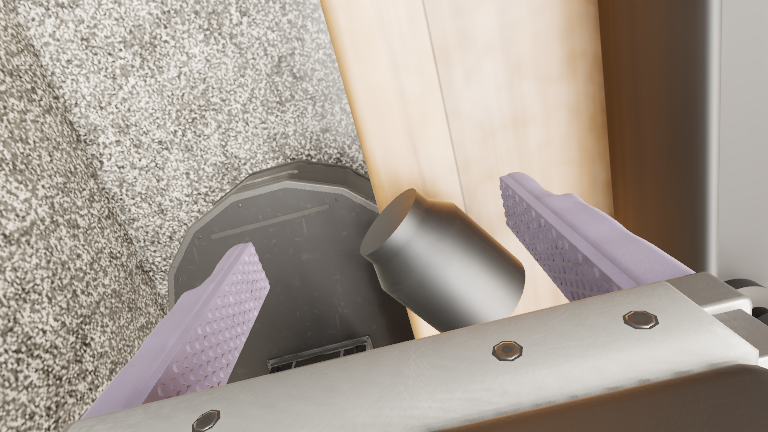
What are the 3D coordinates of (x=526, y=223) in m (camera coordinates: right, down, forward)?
(0.051, 0.003, 0.151)

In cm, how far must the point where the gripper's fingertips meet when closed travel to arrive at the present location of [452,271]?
6.7

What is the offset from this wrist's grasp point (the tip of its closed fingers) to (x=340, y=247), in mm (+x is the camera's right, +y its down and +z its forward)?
(-89, 58, 691)

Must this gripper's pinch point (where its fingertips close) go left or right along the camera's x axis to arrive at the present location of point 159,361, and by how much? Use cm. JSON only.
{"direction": "left", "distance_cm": 5.8}

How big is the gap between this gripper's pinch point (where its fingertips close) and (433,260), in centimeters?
5.6

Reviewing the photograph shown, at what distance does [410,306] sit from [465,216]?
64 millimetres

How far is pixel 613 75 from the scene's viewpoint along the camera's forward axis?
0.828ft

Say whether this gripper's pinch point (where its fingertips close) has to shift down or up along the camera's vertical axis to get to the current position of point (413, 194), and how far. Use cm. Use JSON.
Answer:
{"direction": "up", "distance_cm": 2.1}

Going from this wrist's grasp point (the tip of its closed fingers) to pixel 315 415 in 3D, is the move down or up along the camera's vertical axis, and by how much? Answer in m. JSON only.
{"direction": "down", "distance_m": 0.022}

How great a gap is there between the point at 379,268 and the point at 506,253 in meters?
0.080

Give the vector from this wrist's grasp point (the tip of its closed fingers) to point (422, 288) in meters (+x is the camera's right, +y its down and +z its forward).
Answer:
(0.024, 0.033, 0.051)

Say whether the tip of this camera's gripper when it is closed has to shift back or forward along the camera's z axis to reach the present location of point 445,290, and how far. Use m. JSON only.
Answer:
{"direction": "forward", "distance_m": 0.051}

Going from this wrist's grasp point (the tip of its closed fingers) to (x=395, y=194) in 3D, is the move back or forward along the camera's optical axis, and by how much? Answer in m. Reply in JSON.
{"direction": "forward", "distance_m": 0.103}

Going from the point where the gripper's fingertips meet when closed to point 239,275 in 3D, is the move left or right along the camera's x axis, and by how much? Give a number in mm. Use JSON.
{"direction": "left", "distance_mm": 54}

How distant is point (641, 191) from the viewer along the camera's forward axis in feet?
0.836

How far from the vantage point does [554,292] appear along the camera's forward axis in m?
0.320

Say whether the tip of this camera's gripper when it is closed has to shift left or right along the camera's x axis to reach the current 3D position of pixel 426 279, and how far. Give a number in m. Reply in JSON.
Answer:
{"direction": "right", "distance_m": 0.026}

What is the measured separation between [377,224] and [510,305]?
9.5 cm

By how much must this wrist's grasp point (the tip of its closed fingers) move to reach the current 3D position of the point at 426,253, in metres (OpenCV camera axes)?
(0.025, 0.013, 0.047)

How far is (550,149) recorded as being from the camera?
28.3 centimetres
